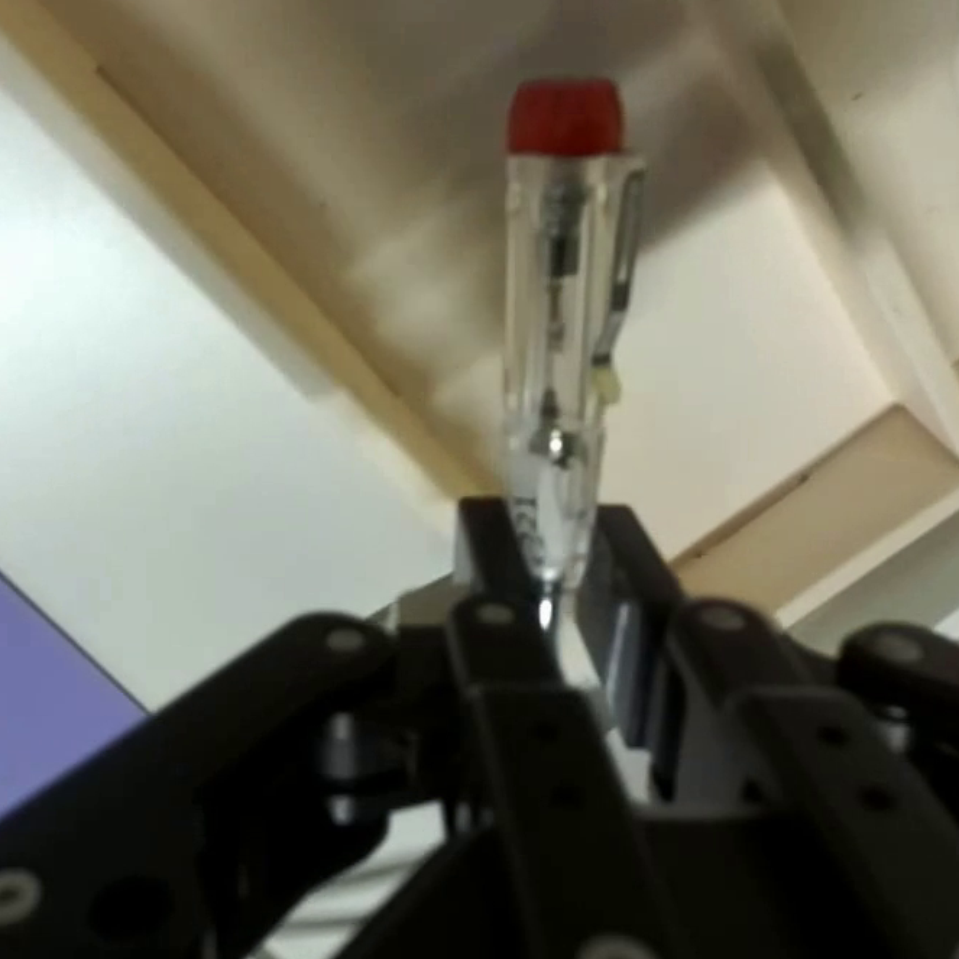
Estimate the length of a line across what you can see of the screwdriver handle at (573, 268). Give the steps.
Actual size: about 7.5 cm
Edge pixels: (568, 595), (576, 80)
Size in pixels = sqrt((576 - 568)^2 + (595 - 80)^2) = 515 px
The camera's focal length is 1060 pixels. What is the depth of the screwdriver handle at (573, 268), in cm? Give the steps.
Depth = focal length * actual size / size in pixels = 1060 * 7.5 / 515 = 15.4 cm
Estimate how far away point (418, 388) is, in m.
0.217
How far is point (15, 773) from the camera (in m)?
0.258
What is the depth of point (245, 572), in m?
0.236
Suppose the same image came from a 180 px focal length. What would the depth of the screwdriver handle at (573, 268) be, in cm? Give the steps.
Depth = focal length * actual size / size in pixels = 180 * 7.5 / 515 = 2.6 cm
